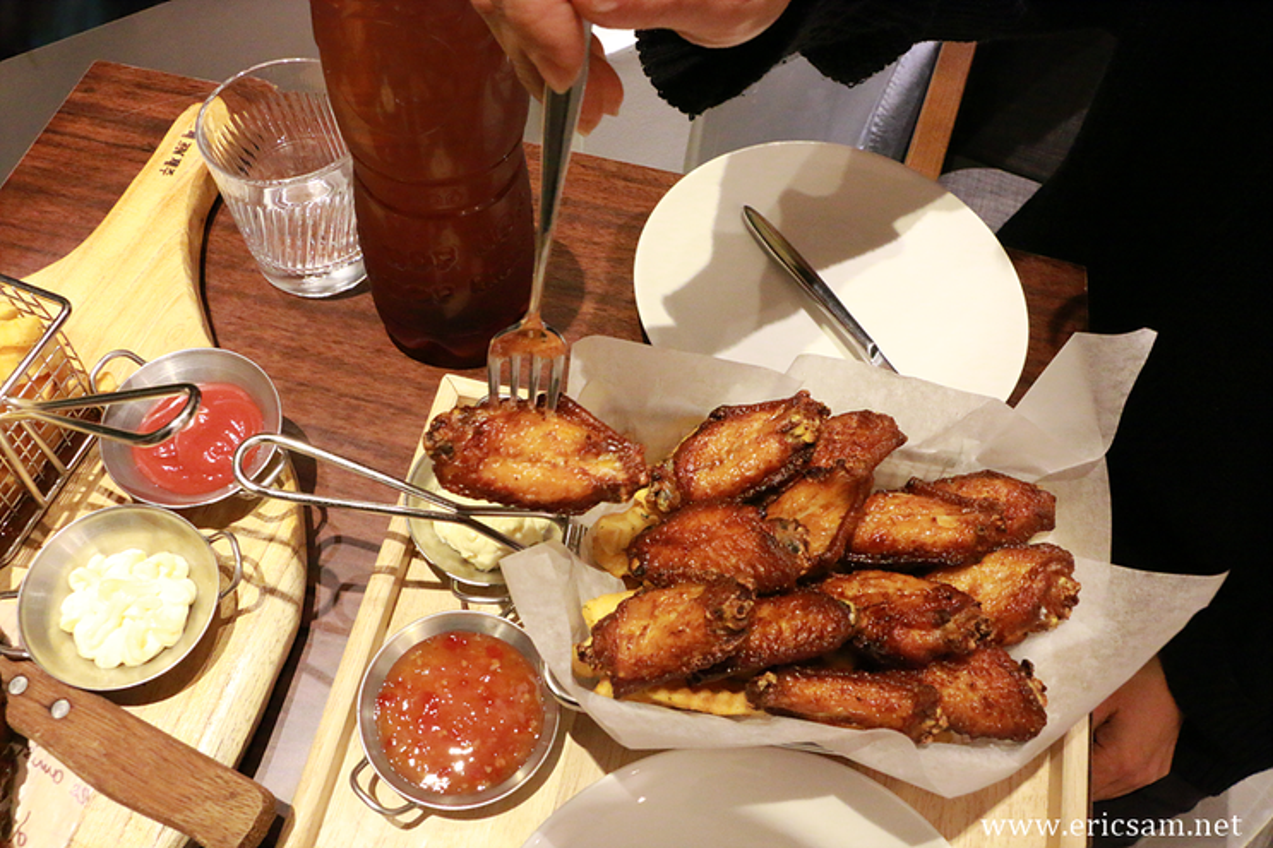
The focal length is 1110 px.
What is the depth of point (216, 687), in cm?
42.8
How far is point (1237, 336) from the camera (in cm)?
44.4
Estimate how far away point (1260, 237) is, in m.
0.439
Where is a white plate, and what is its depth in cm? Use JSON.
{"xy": [857, 256], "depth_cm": 53.4}
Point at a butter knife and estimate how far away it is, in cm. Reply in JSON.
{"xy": [812, 285], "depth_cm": 51.2}
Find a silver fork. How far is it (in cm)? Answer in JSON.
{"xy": [531, 329], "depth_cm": 39.9}
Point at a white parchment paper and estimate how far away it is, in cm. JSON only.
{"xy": [931, 449], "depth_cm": 44.8}
